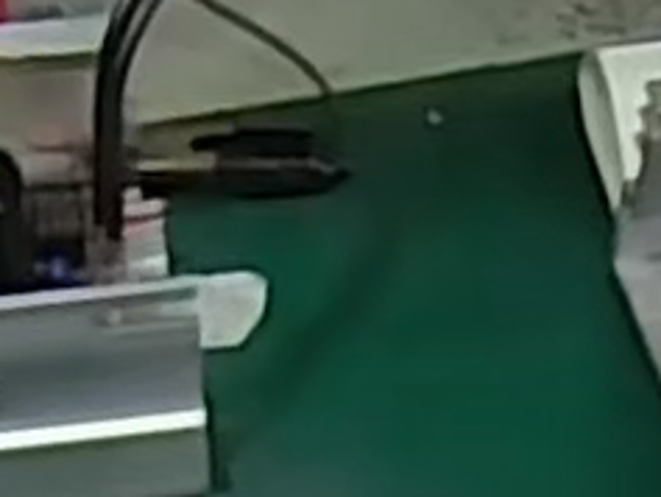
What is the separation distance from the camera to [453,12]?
46.5 centimetres

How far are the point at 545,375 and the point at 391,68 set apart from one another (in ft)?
0.294

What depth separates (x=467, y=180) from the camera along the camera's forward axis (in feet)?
1.421

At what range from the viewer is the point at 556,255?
1.377 feet

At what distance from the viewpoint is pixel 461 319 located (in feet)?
1.345

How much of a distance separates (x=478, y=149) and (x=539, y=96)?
2.1cm

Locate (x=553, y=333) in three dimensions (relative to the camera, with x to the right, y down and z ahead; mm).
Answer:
(46, 18, 408)

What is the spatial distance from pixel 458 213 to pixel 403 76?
0.043 metres

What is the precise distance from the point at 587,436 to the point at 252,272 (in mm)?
78

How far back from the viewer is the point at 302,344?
15.97 inches

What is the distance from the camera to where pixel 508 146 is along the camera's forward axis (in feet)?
1.440

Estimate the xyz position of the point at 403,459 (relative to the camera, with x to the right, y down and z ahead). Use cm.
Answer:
(1.4, 4.2, 38.8)

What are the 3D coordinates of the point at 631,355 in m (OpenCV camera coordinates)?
(0.061, 0.022, 0.404)

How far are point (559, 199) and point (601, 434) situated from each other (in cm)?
5.9

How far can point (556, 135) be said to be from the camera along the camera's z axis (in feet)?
1.445

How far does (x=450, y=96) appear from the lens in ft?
1.473

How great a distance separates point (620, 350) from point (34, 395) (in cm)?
12.9

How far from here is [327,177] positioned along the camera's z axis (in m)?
0.427
